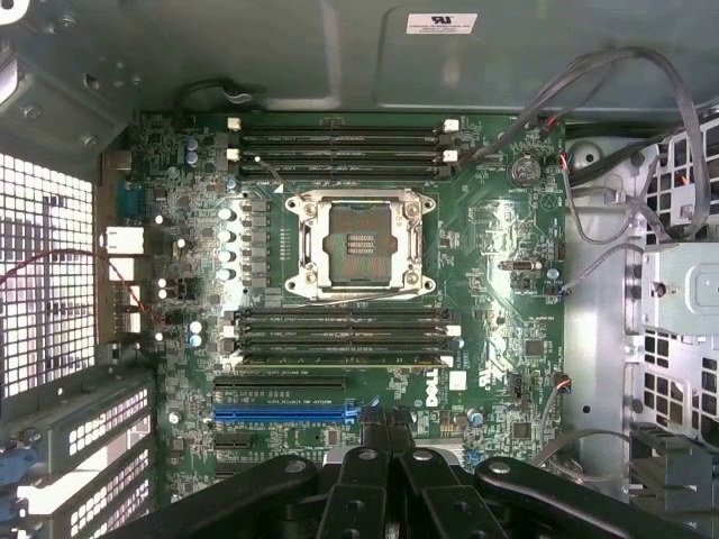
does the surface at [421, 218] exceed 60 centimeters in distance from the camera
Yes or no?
No.

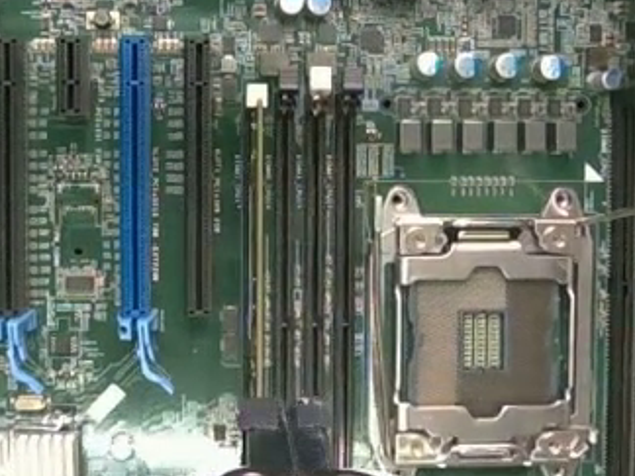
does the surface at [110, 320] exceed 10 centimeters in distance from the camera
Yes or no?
Yes.

